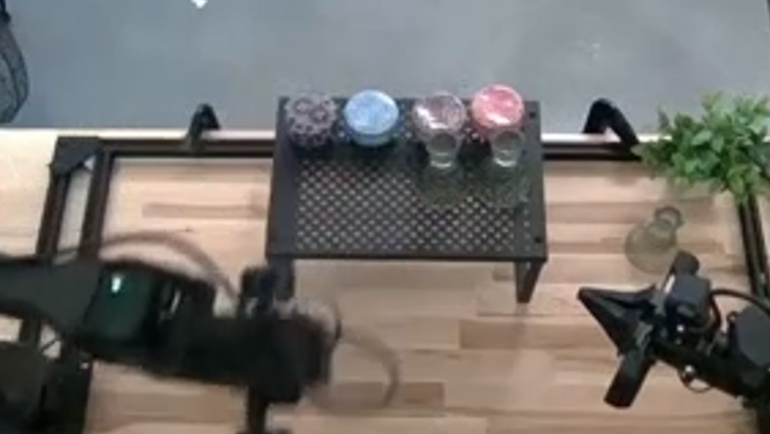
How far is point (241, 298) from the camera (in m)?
0.789
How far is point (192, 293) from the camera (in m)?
0.661
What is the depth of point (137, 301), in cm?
62.9
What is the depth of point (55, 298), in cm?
62.5
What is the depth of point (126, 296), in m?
0.626
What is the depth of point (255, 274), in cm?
78.6
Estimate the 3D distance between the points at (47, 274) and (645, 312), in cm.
59.6
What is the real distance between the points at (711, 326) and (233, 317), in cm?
51.1
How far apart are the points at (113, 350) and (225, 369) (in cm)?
8.0
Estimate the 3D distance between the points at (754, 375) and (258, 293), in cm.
47.5
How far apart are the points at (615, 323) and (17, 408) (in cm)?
63.2
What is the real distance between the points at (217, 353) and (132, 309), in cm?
6.8
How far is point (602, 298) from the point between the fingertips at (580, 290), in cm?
2.7
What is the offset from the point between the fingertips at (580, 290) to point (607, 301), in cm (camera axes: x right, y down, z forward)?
2.5, 1.1, -1.9
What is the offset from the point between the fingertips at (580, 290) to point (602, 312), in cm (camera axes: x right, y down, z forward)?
2.0, 2.3, -1.6
